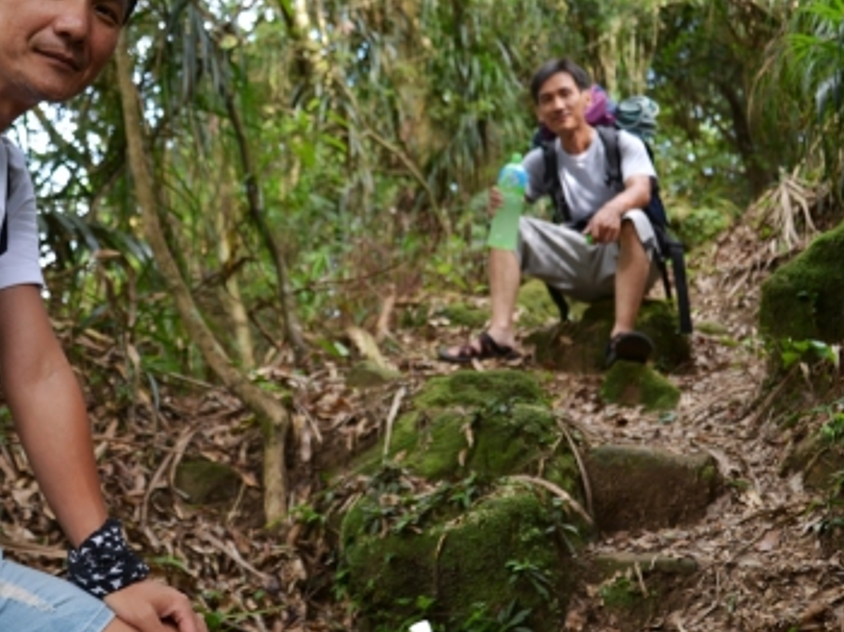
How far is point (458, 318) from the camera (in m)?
6.33
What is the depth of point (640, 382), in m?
4.70
